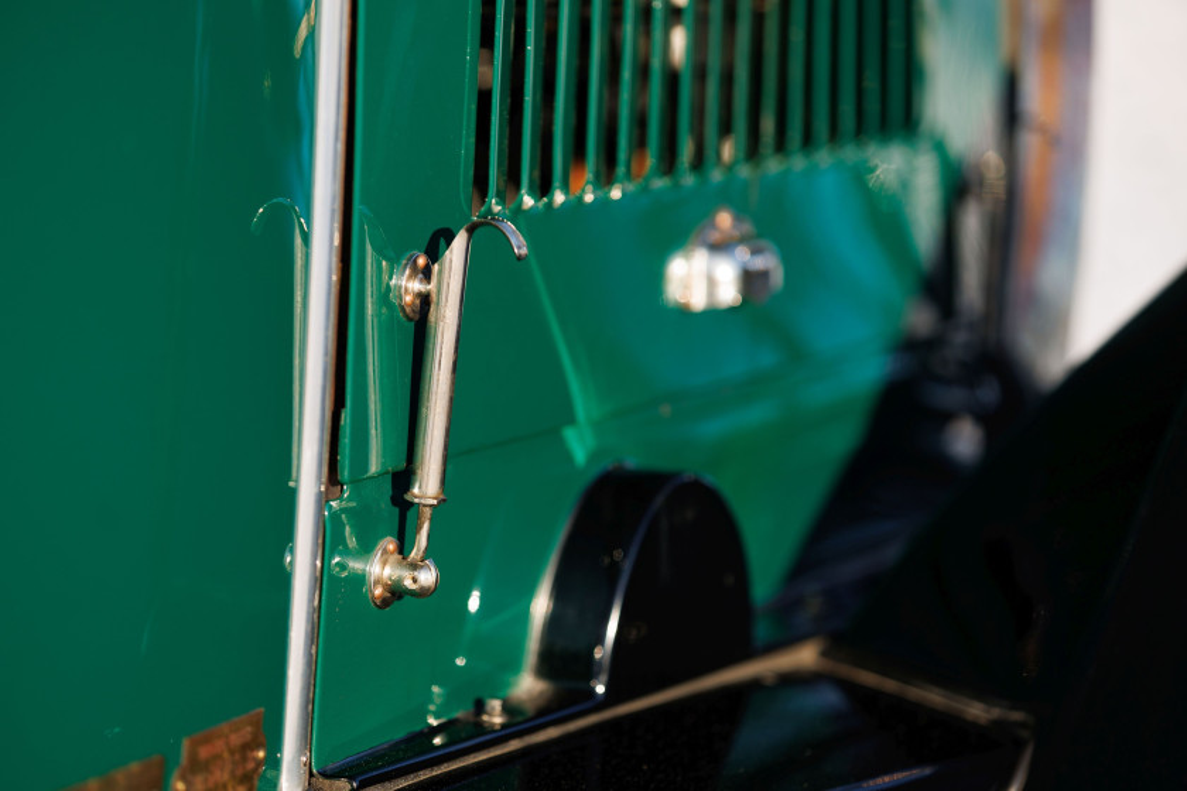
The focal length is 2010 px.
Work out how long the chrome fitting on bodywork near 433,404 is. Answer in a sentence.
The true length of the chrome fitting on bodywork near 433,404, not its pixel size, is 0.160 meters.
